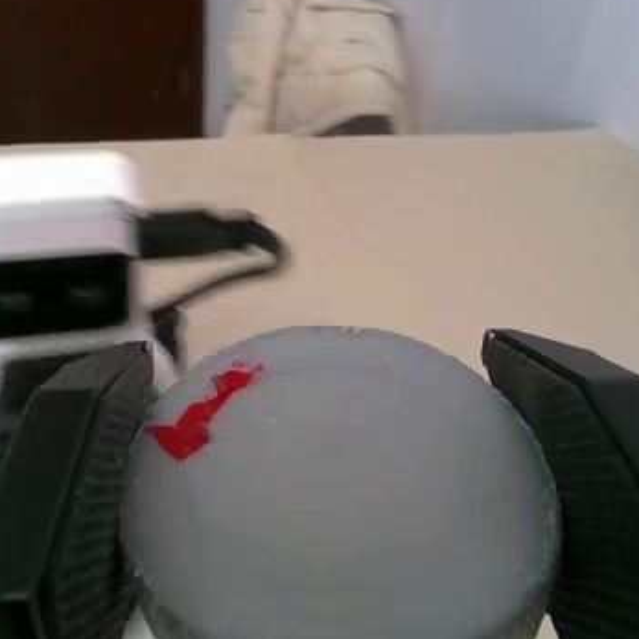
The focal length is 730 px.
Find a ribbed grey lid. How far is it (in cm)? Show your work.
Pixel: (343, 509)
Edge pixels: (124, 531), (558, 531)
Size in the image = 558 - 124 = 434 px
Actual size ≈ 4.5 cm
Depth = focal length × actual size / size in the image = 730 × 4.5 / 434 = 7.6 cm
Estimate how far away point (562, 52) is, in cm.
90.1
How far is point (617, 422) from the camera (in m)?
0.070
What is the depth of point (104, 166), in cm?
17.6
